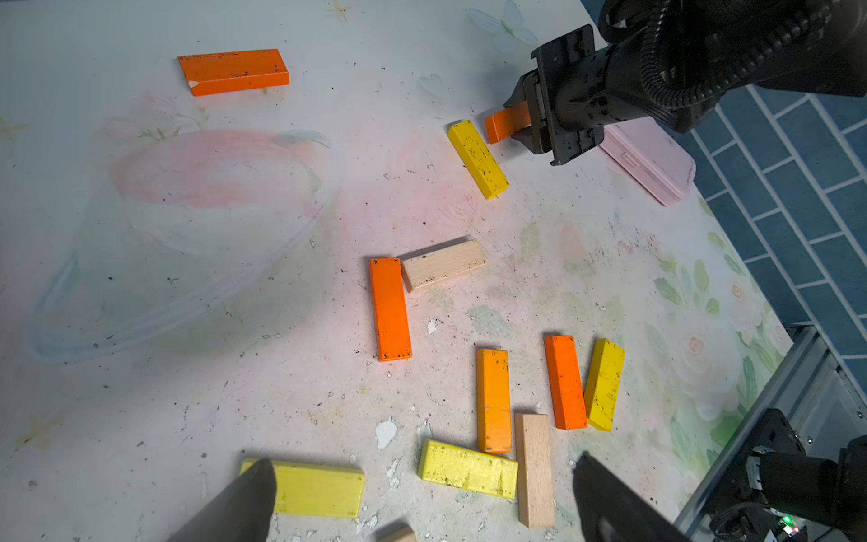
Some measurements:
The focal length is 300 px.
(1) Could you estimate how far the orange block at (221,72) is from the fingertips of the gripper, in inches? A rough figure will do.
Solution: 14 inches away.
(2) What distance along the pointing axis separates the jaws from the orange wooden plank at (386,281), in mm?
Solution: Still 190 millimeters.
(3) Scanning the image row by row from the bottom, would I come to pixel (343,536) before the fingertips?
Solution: Yes.
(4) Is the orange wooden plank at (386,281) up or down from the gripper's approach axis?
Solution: In the gripper frame, the vertical direction toward the orange wooden plank at (386,281) is down.
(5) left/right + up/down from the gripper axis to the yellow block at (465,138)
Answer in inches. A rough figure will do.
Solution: The alignment correction needed for the yellow block at (465,138) in the gripper's own frame is 2 inches to the right and 3 inches up.
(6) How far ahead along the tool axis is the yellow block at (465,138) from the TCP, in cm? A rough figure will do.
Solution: Roughly 32 centimeters ahead of the tips.
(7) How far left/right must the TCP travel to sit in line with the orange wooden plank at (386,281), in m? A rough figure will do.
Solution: Roughly 0.04 meters to the left for the orange wooden plank at (386,281).
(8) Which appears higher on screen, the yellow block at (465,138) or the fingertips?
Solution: In the frame, the yellow block at (465,138) appears higher than the fingertips.
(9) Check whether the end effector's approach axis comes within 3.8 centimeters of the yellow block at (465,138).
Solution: No.
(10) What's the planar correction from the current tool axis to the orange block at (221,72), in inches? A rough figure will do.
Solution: Aligning the claw with the orange block at (221,72) in gripper coordinates takes 7 inches to the left and 5 inches up.
